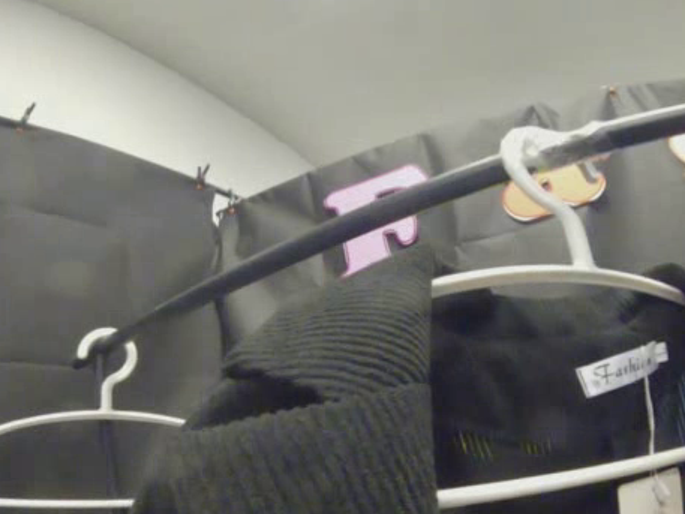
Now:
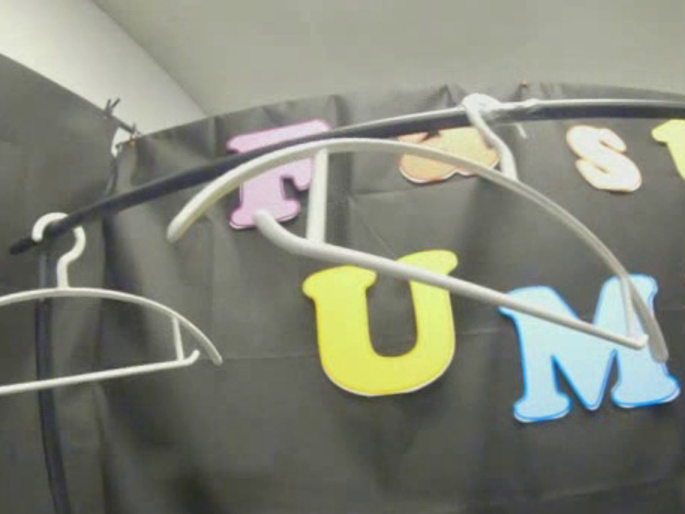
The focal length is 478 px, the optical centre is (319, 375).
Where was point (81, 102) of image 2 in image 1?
[169, 173]
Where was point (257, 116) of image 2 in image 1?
[348, 168]
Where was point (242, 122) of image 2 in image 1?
[334, 176]
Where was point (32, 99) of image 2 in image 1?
[123, 180]
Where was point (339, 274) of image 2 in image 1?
hidden
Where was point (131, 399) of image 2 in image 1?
hidden
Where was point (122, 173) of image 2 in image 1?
[226, 243]
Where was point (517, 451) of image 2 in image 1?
hidden
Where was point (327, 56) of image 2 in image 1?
[412, 90]
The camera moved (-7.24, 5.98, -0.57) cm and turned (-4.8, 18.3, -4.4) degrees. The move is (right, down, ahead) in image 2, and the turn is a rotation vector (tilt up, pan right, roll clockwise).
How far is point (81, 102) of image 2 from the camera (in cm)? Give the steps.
Match in image 1: (169, 173)
Lens distortion: too large to triangulate
Estimated depth ≈ 106.5 cm
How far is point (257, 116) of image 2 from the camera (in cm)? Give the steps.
Match in image 1: (348, 168)
Lens distortion: too large to triangulate
Estimated depth ≈ 110.6 cm
